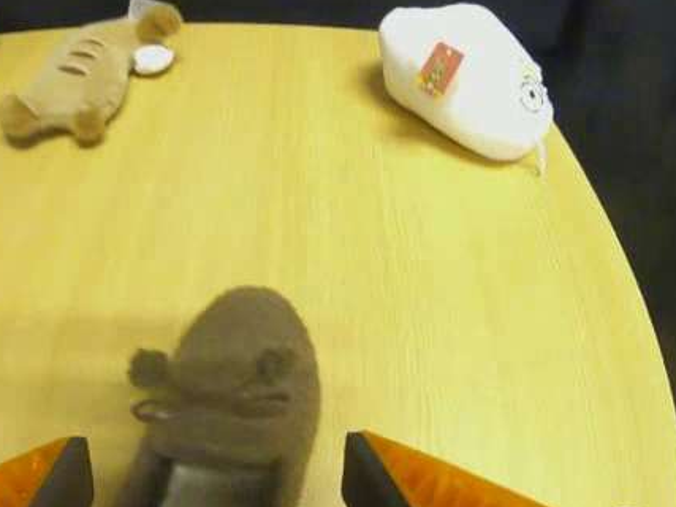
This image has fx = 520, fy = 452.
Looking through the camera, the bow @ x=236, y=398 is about 23.6 centimetres away.
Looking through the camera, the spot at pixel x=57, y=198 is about 39.7 centimetres away.
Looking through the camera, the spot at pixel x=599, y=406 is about 32.3 centimetres away.
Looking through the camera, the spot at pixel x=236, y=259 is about 37.6 centimetres away.
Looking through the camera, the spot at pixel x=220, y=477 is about 21.9 centimetres away.
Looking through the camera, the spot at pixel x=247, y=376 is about 24.7 centimetres away.
